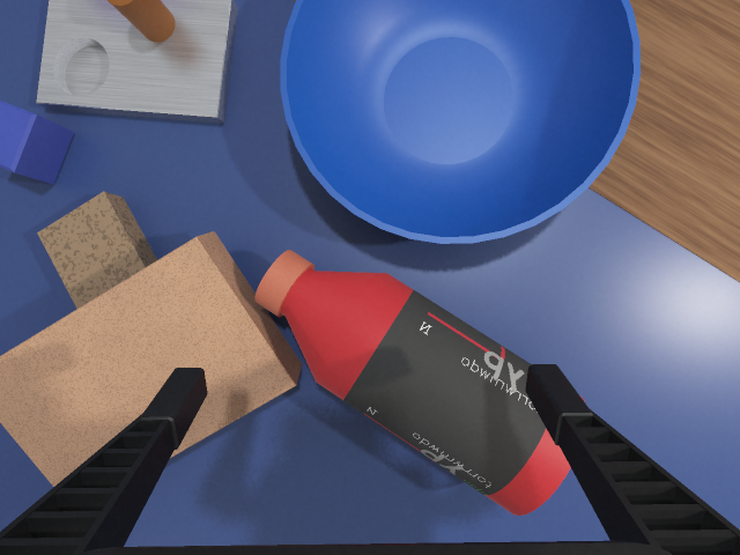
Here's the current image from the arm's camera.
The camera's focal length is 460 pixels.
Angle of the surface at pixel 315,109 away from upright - 37 degrees
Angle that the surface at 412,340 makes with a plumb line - 65 degrees
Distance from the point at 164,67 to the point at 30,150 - 0.082 m
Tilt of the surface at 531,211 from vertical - 29 degrees
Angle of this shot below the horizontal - 85 degrees
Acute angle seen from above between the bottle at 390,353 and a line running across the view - 33 degrees
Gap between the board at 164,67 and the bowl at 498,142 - 0.052 m
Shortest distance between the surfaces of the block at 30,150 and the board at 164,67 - 0.007 m
